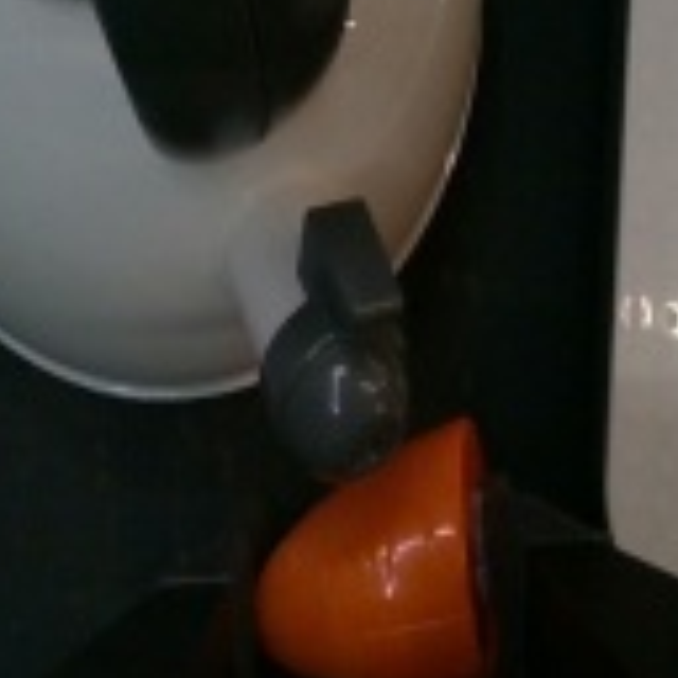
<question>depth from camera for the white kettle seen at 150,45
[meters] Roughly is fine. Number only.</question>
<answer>0.09</answer>
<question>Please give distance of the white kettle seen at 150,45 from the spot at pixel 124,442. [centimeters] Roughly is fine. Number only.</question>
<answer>10</answer>
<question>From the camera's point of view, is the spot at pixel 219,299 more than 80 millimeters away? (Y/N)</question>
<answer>Y</answer>
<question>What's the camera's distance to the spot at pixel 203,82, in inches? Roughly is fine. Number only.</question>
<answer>4</answer>
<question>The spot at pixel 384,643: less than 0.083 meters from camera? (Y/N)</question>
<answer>N</answer>
